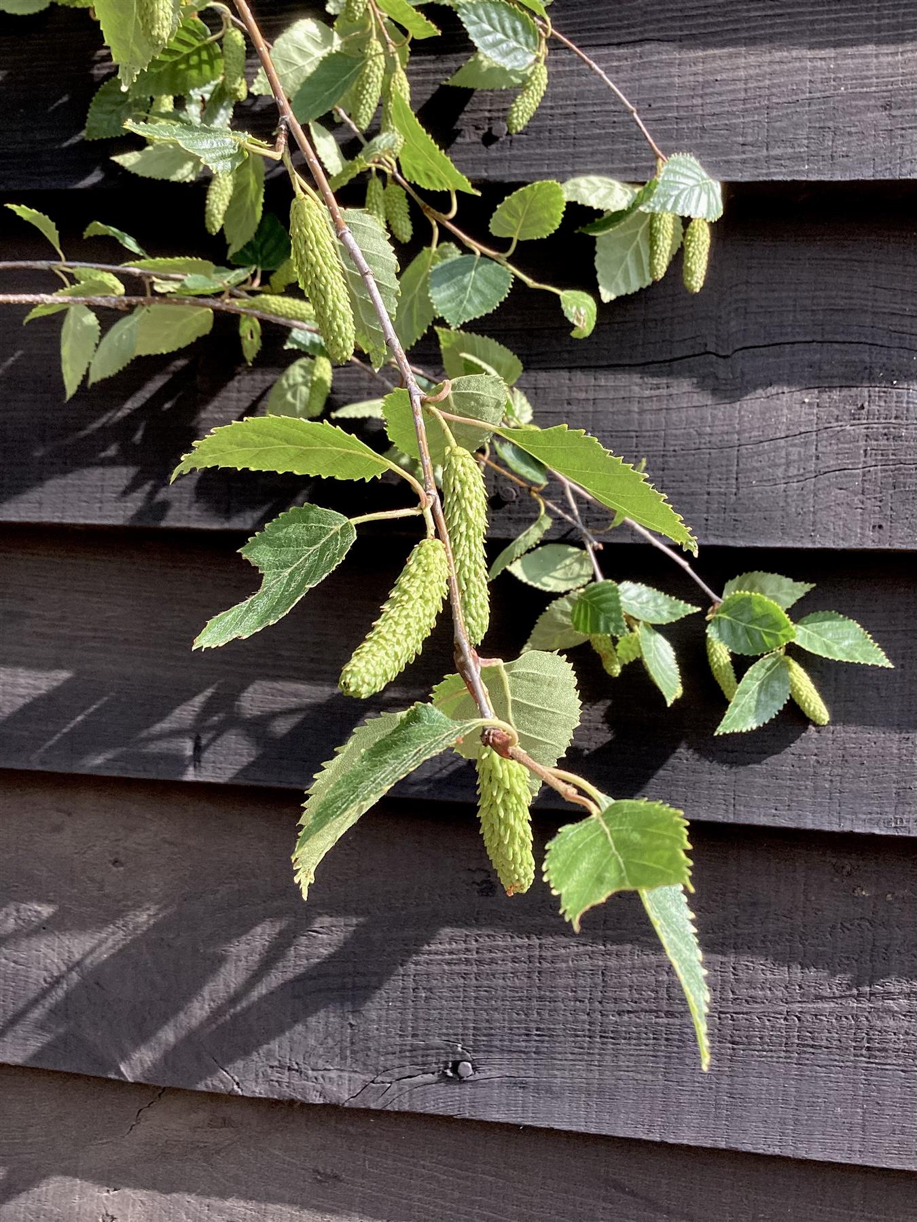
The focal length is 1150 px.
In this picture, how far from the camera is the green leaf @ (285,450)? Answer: 21.8 centimetres from the camera.
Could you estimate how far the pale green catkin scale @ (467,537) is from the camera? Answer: It's roughly 21.7 centimetres from the lens.
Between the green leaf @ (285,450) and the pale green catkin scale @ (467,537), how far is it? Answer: Looks like 3.8 centimetres.
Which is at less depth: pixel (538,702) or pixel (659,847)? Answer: Should be pixel (659,847).
